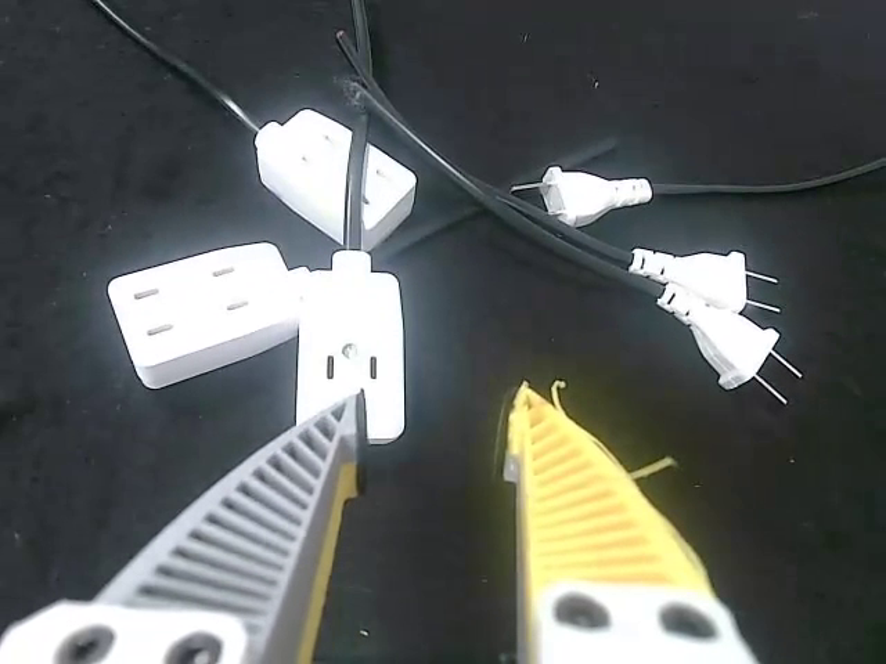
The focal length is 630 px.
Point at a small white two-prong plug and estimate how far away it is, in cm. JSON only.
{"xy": [737, 346], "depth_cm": 20.3}
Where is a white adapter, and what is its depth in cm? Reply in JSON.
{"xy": [195, 314], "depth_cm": 17.6}
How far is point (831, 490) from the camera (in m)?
0.20
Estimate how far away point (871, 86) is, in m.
0.28
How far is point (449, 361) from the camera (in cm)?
20.1
